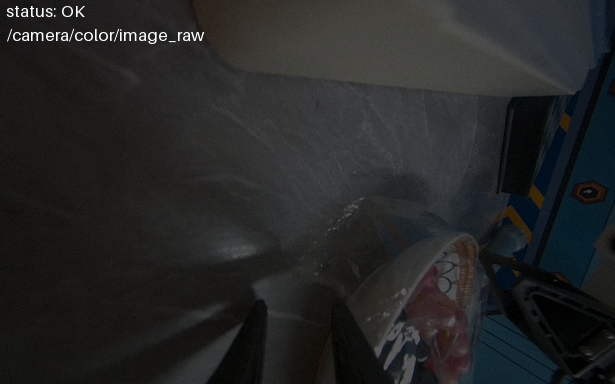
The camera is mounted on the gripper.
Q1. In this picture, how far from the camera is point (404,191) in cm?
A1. Around 15.7 cm.

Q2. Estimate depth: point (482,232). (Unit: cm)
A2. The camera is 37.8 cm from point (482,232).

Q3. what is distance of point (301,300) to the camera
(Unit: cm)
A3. It's roughly 11.2 cm from the lens.

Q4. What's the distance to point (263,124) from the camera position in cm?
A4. I'd estimate 7.8 cm.

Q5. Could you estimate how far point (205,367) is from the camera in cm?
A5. About 8.6 cm.

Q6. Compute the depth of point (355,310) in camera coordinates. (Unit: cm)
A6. 10.7 cm.

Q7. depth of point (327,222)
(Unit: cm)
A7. Somewhere near 11.1 cm.

